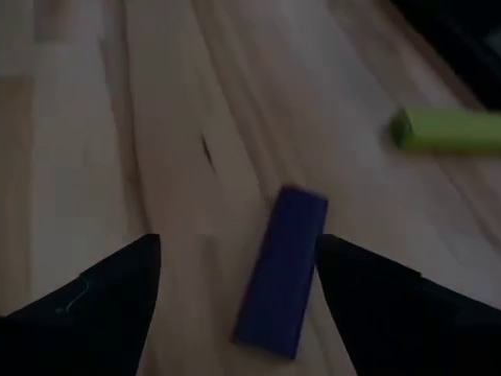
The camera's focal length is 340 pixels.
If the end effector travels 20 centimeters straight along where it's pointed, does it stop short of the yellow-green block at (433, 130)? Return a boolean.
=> false
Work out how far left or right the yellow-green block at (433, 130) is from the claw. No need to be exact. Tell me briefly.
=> It comes to 12 centimeters to the right.
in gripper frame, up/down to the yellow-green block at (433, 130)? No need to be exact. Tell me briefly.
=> Nudge it 2 centimeters up.
